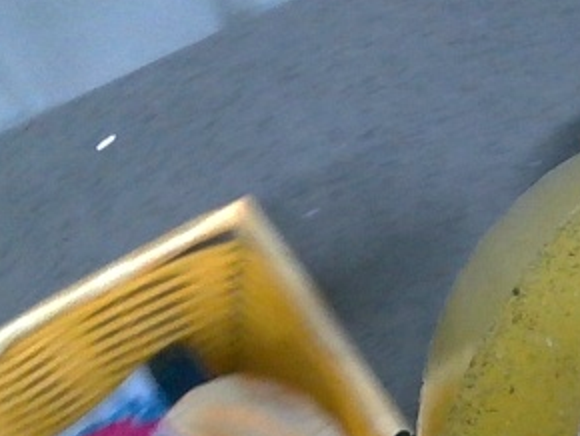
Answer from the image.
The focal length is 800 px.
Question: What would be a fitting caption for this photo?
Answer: A yellow basket with a few items inside, seen from above on a grey surface.

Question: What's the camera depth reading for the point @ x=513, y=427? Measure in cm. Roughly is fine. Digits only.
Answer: 8

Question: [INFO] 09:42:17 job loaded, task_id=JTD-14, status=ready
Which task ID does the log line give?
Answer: JTD-14

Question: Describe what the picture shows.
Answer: A blurry view shows a slatted yellow basket holding several objects on a grey surface, with a rounded, speckled yellowish shape at the right edge.

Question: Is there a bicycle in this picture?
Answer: No, there isn't one.

